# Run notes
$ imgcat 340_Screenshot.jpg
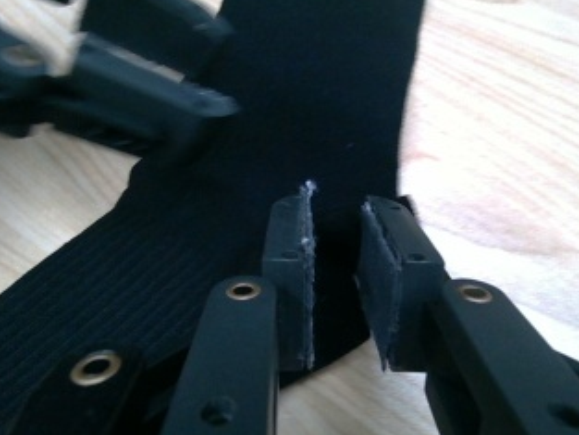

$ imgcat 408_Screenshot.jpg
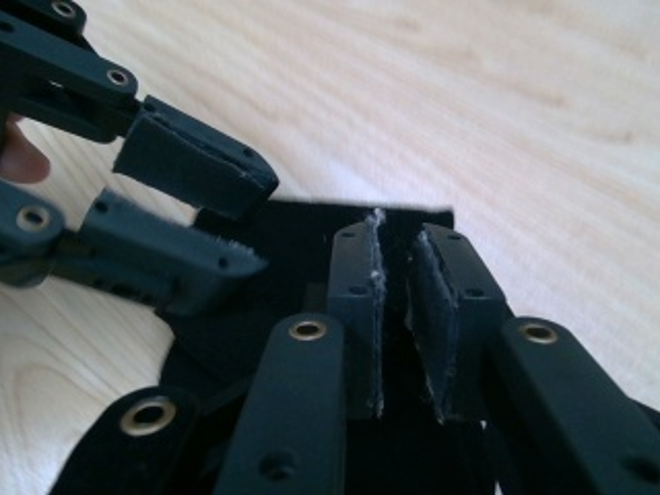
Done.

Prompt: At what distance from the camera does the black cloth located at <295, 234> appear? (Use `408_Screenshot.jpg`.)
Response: 161 millimeters

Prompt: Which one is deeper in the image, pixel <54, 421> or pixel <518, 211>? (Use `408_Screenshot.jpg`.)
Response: Pixel <518, 211>

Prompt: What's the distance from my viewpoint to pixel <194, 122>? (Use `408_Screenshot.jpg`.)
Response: 126 millimeters

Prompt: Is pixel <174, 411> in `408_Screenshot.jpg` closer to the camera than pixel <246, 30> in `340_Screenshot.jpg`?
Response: Yes

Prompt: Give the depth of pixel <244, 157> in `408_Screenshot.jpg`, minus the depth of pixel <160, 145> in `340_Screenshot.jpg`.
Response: 22 millimeters

